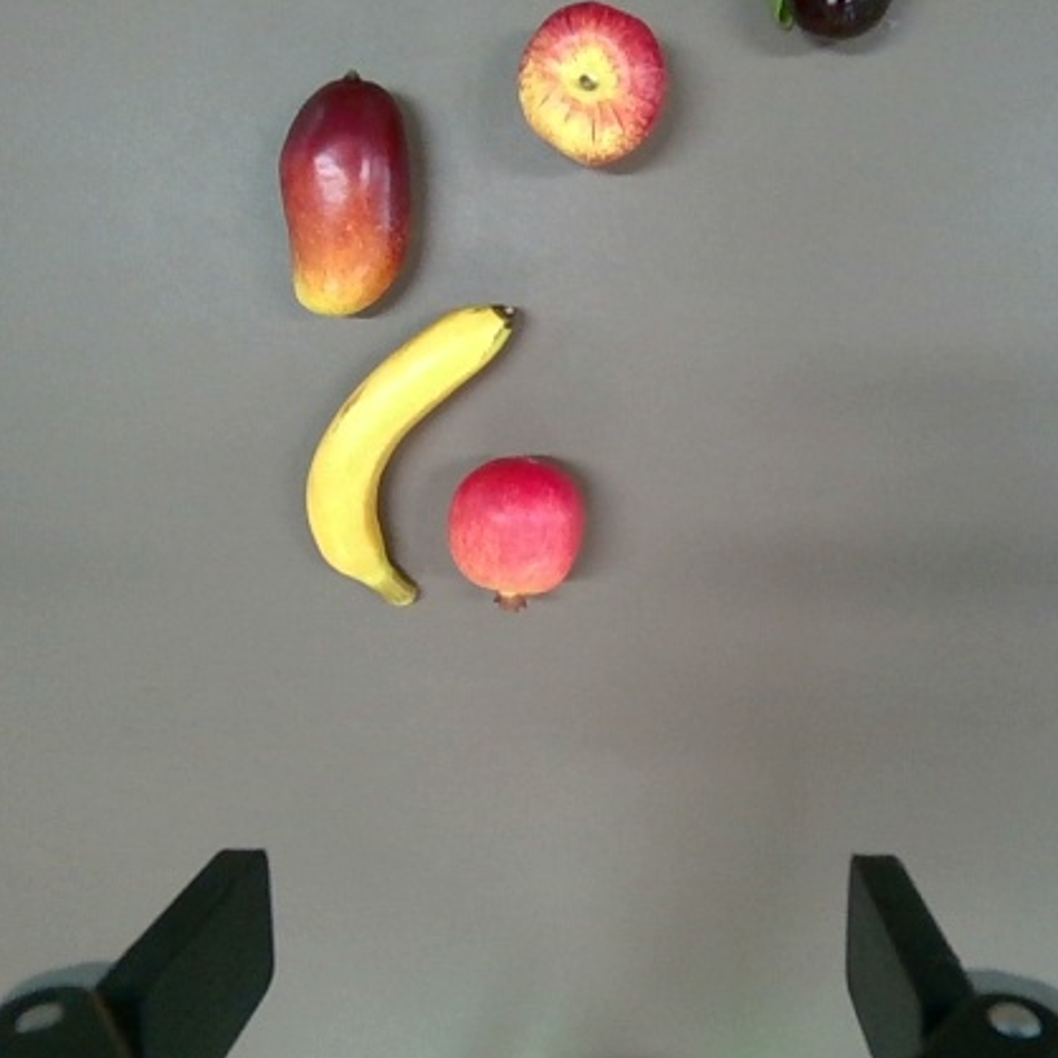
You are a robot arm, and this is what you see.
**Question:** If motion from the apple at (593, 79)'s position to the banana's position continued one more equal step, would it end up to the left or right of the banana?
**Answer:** left

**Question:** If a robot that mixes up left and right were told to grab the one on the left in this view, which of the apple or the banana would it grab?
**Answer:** the apple

